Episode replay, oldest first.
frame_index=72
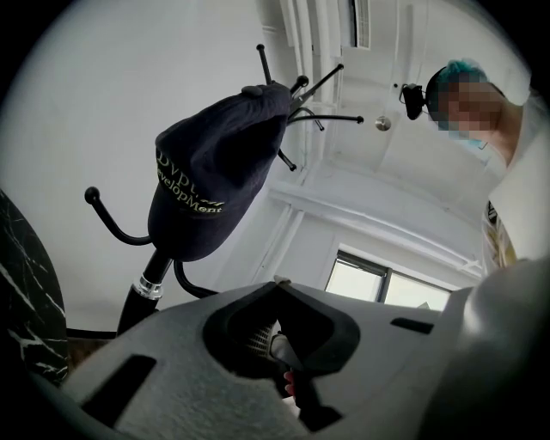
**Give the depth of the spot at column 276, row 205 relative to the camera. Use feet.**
Close to 5.8 ft.

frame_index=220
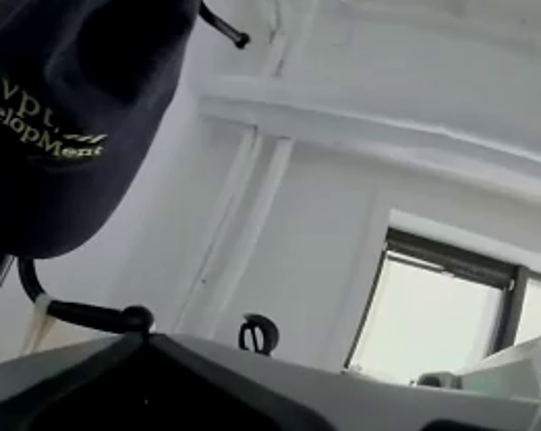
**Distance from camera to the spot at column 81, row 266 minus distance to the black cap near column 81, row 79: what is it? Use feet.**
3.4 ft farther.

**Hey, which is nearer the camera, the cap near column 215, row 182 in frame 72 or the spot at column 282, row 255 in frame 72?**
The closer one is the cap near column 215, row 182 in frame 72.

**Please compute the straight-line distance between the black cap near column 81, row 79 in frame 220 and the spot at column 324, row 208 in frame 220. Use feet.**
Roughly 5.4 ft in a straight line.

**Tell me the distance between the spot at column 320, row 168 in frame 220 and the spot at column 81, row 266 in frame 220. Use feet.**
roughly 4.3 ft

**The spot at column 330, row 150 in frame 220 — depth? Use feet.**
5.9 ft.

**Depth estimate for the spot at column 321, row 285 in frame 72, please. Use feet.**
I'd say 4.6 ft.

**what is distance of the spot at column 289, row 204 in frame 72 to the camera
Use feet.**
5.8 ft.

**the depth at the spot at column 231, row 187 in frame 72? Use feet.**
I'd say 0.3 ft.

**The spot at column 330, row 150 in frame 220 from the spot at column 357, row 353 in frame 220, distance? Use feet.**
About 3.7 ft apart.

